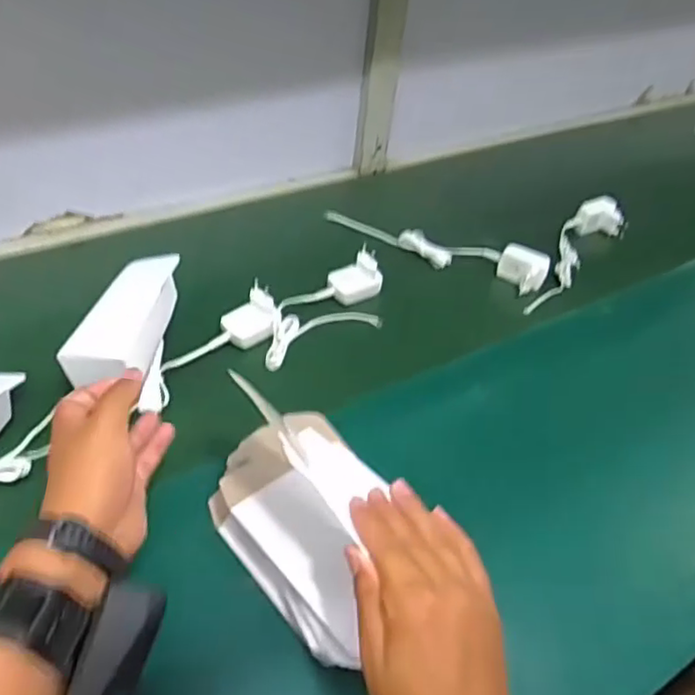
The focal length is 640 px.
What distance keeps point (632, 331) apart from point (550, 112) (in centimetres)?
107.4

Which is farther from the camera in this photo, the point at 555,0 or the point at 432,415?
the point at 555,0

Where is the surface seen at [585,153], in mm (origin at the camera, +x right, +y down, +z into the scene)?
(540, -440, 1445)

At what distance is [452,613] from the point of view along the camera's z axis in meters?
0.341

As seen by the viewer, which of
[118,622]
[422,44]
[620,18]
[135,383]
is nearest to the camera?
[118,622]

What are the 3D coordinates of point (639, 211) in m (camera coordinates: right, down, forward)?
(0.625, -0.291, 1.367)

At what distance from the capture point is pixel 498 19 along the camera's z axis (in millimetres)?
1703

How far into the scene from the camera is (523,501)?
586 millimetres

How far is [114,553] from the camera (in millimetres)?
374

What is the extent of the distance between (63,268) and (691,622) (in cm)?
90.4

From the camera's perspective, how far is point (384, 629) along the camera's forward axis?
1.132ft

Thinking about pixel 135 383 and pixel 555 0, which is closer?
pixel 135 383

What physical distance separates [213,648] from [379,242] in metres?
0.578

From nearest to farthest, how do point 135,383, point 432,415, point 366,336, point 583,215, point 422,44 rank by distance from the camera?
point 135,383, point 432,415, point 366,336, point 583,215, point 422,44

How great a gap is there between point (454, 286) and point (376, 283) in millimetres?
116

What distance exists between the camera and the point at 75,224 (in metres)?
0.848

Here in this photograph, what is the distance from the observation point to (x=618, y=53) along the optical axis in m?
1.555

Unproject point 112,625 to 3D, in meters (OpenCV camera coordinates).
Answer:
(-0.123, 0.145, 0.333)

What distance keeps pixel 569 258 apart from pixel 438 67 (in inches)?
44.25

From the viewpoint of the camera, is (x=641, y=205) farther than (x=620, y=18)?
No

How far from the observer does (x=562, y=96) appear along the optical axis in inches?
64.63

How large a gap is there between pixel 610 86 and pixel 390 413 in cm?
128.1

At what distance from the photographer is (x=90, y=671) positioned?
32.0cm
